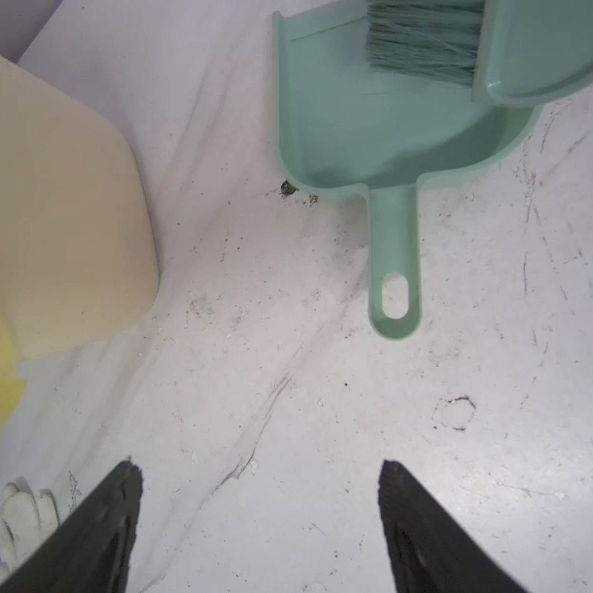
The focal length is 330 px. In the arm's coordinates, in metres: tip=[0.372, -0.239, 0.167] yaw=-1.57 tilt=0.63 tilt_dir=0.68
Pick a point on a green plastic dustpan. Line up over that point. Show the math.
Green plastic dustpan: pixel (381, 137)
Spot straight below the gripper: (348, 374)
Gap right in the picture ≈ 0.024 m
Gap up in the picture ≈ 0.145 m
Picture right, in the arm's axes = (cos(yaw), sin(yaw)) = (cos(-1.57), sin(-1.57)) = (0.001, -1.000)
Picture up, in the arm's axes = (-sin(yaw), cos(yaw)) = (1.000, 0.001)
Move = gap right × picture right + gap up × picture up = 0.024 × (0.001, -1.000) + 0.145 × (1.000, 0.001) = (0.145, -0.024) m
New position = tip + move = (0.372, -0.239) + (0.145, -0.024) = (0.517, -0.263) m
Distance to move = √(0.145² + (-0.024)²) = 0.147 m
Lined up already (within 0.02 m)? 0.147 ≥ 0.02, so no
